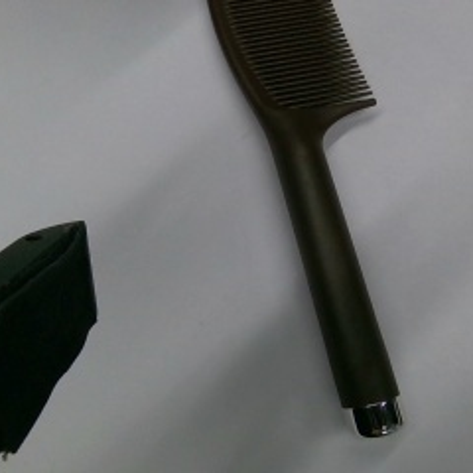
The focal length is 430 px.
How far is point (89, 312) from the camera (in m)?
0.09
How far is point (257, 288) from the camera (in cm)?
15.8
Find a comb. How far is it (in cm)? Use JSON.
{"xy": [290, 56], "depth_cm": 17.1}
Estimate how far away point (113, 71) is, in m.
0.18
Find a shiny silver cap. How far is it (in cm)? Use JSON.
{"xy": [377, 418], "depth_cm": 12.8}
